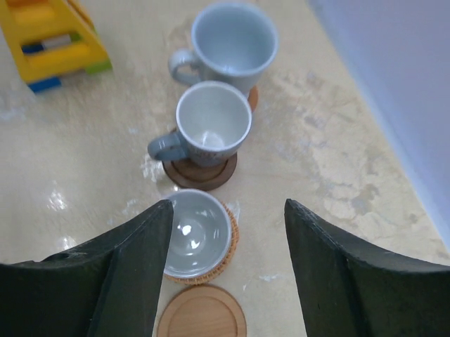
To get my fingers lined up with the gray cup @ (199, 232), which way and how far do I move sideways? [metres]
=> left by 0.024 m
